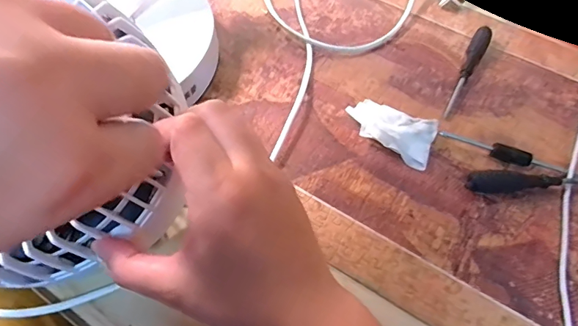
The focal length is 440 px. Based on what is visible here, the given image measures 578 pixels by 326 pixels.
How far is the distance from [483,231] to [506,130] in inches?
4.25

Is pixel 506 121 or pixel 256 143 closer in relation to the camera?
pixel 256 143

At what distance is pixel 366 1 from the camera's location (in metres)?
0.49

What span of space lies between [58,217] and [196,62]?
29.4 centimetres

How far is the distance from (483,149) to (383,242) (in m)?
0.13

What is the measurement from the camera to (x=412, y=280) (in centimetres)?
31.6

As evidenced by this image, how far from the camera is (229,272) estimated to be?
0.637 ft

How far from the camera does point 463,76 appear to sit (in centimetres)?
42.0

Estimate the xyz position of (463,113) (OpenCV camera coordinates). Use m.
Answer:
(0.161, -0.046, 0.402)

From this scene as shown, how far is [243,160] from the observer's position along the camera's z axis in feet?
0.67

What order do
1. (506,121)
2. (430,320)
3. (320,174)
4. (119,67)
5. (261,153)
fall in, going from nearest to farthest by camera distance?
1. (119,67)
2. (261,153)
3. (430,320)
4. (320,174)
5. (506,121)

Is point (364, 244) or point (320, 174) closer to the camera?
point (364, 244)

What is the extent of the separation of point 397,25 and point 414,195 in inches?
7.89

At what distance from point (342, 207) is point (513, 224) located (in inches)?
5.34

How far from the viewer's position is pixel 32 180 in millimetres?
95

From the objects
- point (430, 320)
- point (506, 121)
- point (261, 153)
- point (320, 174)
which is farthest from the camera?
point (506, 121)

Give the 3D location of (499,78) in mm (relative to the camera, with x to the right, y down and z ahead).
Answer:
(208, -84, 430)

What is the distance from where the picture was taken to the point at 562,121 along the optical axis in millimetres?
401

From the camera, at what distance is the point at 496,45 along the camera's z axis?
0.46 meters

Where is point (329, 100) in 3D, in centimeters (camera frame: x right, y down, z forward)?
(3.8, -5.9, 40.7)

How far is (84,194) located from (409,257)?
0.876 ft

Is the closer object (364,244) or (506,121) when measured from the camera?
(364,244)

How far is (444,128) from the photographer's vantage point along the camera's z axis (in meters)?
0.39
